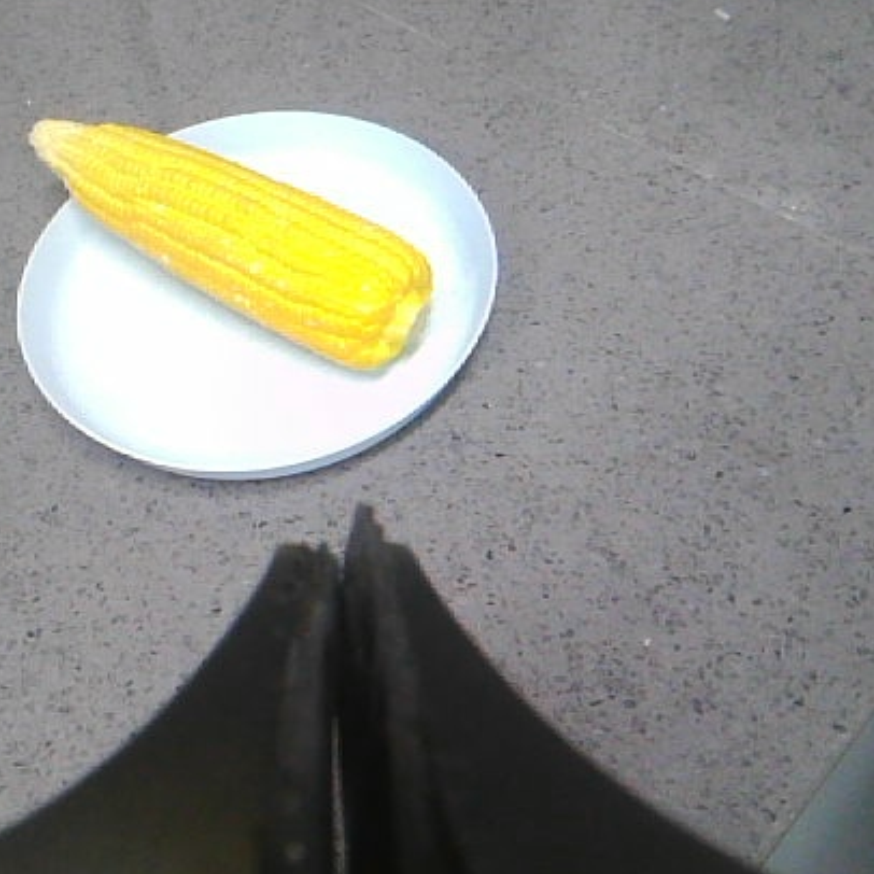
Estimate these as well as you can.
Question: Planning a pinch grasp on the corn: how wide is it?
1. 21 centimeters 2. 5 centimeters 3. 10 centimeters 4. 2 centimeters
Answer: 2

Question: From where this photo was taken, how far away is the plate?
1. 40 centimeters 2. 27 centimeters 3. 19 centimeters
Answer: 1

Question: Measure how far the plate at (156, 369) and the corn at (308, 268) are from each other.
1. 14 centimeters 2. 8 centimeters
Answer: 2

